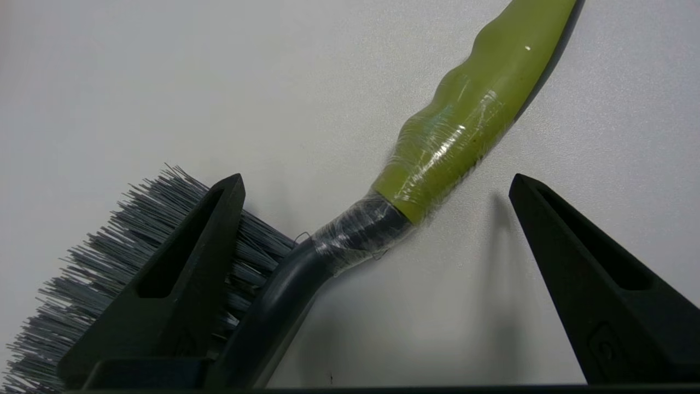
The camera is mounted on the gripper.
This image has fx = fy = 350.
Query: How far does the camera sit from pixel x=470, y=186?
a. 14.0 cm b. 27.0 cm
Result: a.
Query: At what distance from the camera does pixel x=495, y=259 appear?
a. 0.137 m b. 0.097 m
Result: a.
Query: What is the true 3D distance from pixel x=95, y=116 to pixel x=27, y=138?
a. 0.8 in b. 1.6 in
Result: b.
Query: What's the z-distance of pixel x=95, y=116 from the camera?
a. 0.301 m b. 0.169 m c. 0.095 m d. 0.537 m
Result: b.
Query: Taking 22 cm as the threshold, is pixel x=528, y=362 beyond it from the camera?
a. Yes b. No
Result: b.
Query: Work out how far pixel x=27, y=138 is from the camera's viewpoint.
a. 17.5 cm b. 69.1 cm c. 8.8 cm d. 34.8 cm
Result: a.
